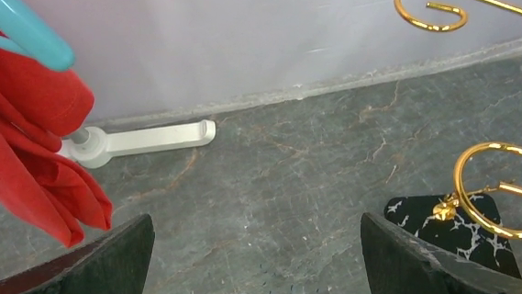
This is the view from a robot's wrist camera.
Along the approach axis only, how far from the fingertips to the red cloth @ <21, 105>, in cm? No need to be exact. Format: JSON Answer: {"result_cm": 8}
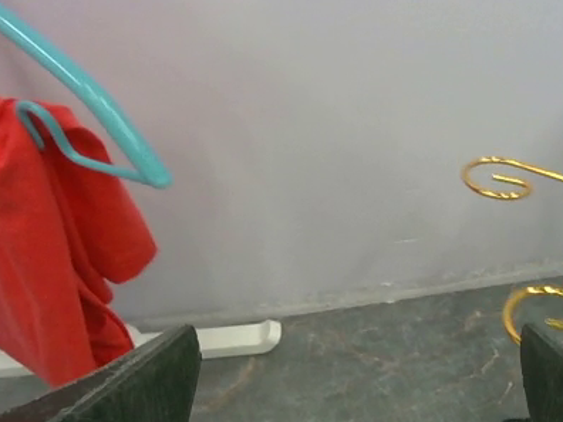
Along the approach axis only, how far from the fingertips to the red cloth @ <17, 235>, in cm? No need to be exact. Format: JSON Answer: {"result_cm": 11}
